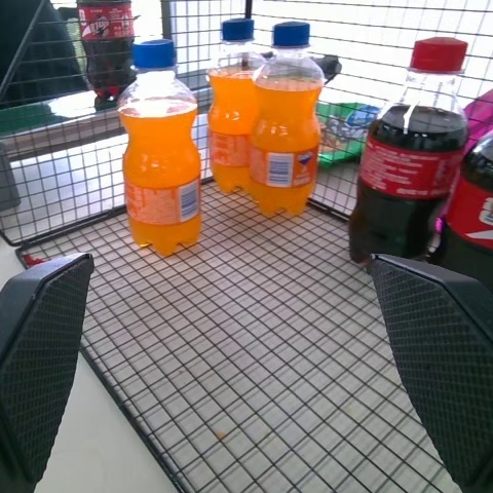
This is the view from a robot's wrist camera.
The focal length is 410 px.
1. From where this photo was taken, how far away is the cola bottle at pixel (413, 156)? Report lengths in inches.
The depth is 10.0 inches.
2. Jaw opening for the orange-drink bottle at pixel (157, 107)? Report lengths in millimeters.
It's about 51 millimeters across.
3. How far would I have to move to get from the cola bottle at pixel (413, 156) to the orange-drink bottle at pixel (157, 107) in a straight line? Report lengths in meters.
approx 0.170 meters
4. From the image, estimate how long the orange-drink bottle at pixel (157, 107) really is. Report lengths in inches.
That's around 6.3 inches.
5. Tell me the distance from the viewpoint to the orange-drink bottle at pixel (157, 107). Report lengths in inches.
The camera is 11.2 inches from the orange-drink bottle at pixel (157, 107).
